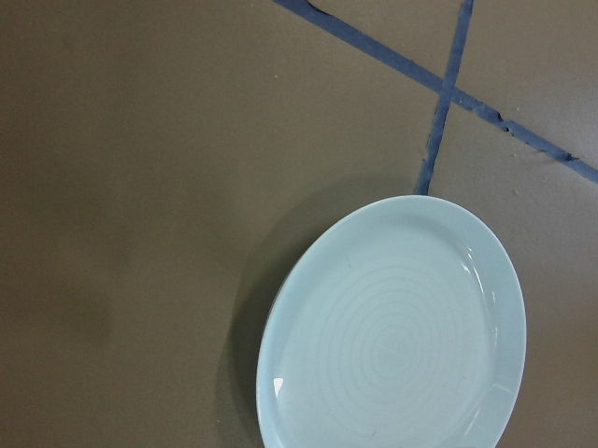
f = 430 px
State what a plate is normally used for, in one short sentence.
A plate is normally used for holding and serving food.

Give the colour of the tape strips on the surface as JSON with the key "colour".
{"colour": "blue"}

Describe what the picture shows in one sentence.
A pale, round plate with faint concentric rings sits on a brownish surface marked with crossing strips of blue tape.

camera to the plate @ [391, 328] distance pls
26.1 centimetres

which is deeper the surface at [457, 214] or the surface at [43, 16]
the surface at [457, 214]

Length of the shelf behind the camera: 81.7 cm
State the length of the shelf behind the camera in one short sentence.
The shelf behind the camera is 81.7 cm long.

